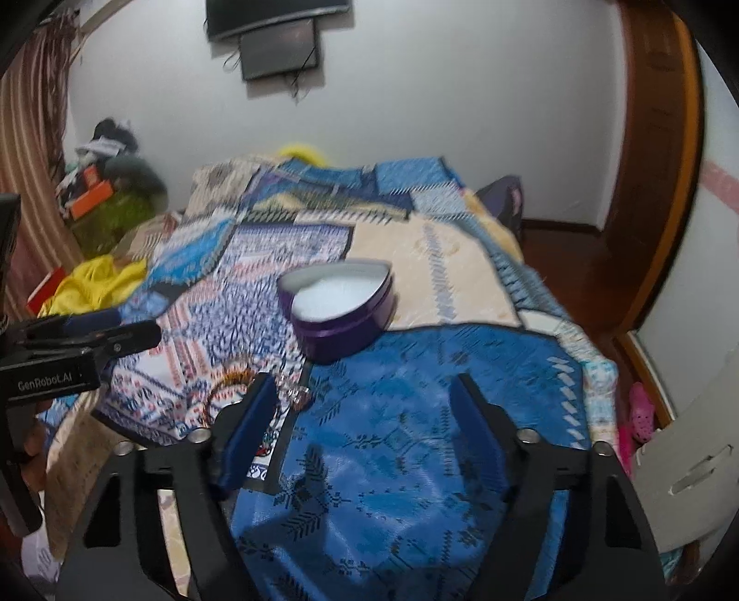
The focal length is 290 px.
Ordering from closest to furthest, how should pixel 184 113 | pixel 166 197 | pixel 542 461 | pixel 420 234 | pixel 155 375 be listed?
pixel 542 461
pixel 155 375
pixel 420 234
pixel 184 113
pixel 166 197

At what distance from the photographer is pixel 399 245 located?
0.339 metres

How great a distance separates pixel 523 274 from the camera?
0.974ft

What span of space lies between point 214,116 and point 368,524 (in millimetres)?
1767

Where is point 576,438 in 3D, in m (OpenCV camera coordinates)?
(0.137, 0.084, 0.127)

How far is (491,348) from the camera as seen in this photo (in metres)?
0.189

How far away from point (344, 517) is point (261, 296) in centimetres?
22.3

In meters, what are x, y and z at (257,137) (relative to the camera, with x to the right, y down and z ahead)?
(-0.558, -0.916, 1.284)

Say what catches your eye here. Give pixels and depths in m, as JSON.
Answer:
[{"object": "wooden floor", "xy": [573, 259], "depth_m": 1.374}]

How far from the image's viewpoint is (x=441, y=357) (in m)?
0.186

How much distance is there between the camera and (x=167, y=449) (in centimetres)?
6.3

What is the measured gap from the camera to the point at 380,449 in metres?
0.144

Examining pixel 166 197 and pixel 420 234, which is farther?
pixel 166 197

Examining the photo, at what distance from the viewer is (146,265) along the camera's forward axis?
1.983 ft

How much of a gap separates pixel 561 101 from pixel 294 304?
6.167 feet

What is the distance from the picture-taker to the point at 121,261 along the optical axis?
83.6cm

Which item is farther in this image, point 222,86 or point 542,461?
point 222,86

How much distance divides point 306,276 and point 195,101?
164.4cm
